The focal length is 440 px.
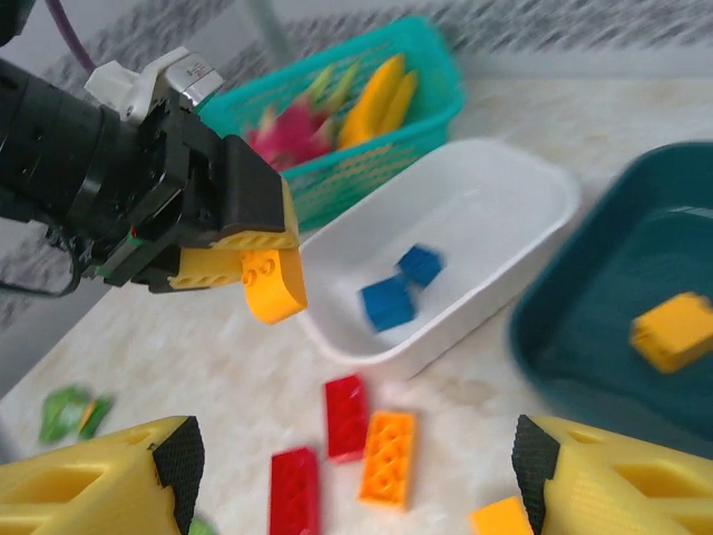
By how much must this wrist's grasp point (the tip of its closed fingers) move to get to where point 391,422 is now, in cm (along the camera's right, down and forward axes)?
(2.6, 7.9, 23.8)

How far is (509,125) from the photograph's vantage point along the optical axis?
1.726 ft

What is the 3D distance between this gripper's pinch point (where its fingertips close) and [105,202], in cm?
15.4

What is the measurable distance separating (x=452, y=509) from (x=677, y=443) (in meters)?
0.149

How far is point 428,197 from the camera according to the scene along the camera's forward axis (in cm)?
45.8

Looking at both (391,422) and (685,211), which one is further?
(685,211)

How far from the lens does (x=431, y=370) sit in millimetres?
365

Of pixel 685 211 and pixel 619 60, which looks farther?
pixel 619 60

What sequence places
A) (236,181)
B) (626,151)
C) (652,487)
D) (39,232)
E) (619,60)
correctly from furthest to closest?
(39,232) → (619,60) → (626,151) → (236,181) → (652,487)

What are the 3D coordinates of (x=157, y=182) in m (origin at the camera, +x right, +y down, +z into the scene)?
(-0.077, -0.035, 0.169)

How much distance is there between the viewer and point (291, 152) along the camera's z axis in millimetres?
504

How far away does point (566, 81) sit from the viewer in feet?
1.769

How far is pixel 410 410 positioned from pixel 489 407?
0.062 m

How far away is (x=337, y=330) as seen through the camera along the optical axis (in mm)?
403

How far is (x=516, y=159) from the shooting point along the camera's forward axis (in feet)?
1.313

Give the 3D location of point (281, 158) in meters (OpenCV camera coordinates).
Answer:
(-0.086, -0.129, 0.498)

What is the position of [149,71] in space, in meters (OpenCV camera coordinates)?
(-0.107, -0.104, 0.224)

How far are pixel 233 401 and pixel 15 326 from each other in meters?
0.386

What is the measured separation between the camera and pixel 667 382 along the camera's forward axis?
0.296 metres

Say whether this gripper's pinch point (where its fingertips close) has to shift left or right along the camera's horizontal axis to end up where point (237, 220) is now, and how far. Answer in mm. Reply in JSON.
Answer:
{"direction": "left", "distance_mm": 55}

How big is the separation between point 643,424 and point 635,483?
0.876 feet

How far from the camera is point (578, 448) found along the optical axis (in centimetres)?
7.3

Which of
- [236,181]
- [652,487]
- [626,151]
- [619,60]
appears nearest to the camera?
[652,487]

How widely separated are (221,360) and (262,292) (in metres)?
0.239

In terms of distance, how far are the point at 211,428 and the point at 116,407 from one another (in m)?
0.138

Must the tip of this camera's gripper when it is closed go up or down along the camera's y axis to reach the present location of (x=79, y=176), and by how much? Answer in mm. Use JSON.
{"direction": "up", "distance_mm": 74}

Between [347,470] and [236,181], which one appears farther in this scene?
[347,470]
